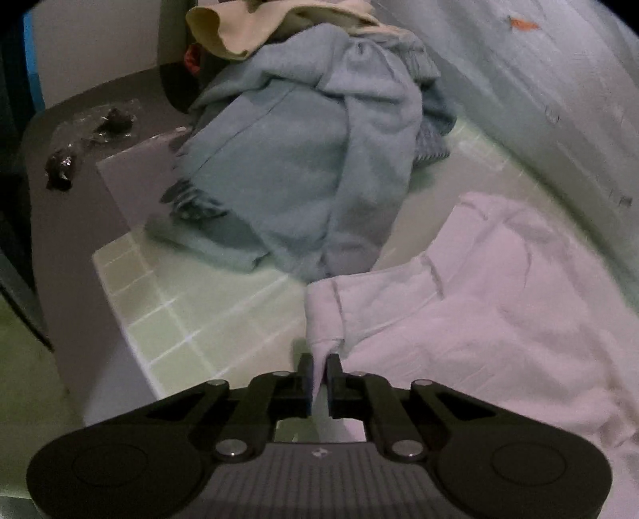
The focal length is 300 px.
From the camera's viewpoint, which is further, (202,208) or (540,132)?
(540,132)

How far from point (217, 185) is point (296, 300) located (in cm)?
11.0

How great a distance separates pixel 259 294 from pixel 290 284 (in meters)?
0.03

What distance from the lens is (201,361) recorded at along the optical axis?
0.20m

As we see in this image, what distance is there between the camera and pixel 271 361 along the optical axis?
209mm

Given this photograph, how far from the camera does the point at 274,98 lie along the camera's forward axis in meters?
0.19

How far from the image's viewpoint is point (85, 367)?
177 millimetres

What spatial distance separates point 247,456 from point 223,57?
0.829ft

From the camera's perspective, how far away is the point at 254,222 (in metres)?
0.23

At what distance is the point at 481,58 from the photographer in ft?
1.21

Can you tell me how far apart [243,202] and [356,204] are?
94 mm

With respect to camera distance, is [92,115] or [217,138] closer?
[217,138]

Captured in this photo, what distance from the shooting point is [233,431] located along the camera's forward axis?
6.5 centimetres

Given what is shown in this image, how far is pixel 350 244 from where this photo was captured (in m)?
0.26

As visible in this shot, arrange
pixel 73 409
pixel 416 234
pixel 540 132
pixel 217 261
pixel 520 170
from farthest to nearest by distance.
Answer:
1. pixel 520 170
2. pixel 540 132
3. pixel 416 234
4. pixel 217 261
5. pixel 73 409

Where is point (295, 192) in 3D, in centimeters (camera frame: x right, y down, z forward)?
(-1.8, -7.7, 22.6)

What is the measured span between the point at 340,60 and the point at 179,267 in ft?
0.76

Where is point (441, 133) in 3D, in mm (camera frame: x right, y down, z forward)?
(183, -234, 375)

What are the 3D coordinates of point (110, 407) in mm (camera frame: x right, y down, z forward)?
(-153, 86, 167)

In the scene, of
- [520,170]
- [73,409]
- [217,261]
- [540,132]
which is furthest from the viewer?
[520,170]

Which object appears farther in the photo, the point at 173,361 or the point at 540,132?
the point at 540,132

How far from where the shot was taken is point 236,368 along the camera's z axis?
202 mm

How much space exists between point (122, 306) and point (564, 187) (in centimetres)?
69.5
